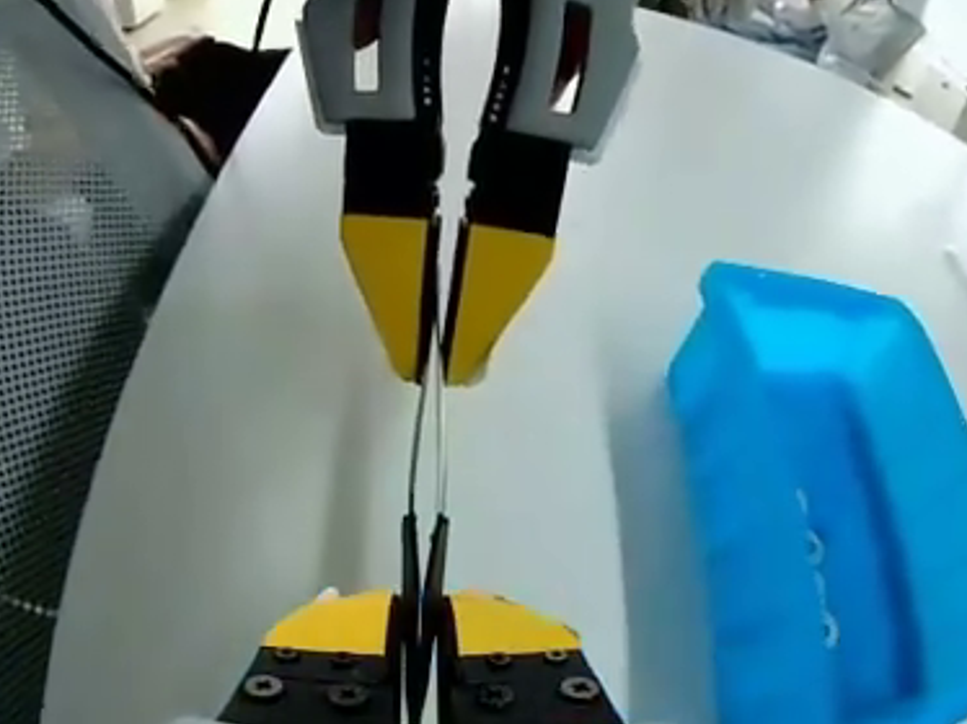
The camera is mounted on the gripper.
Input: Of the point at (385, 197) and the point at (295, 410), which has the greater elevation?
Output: point at (385, 197)
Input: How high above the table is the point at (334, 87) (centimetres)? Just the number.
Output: 10.6
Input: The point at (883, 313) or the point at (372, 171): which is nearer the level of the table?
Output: point at (883, 313)
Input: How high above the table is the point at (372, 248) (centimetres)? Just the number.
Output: 7.5
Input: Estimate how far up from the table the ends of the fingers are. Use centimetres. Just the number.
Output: 2.3
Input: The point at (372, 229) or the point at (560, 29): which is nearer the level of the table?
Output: point at (372, 229)
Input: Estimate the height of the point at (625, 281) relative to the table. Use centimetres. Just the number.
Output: 0.0
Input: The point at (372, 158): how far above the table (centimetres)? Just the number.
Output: 9.3
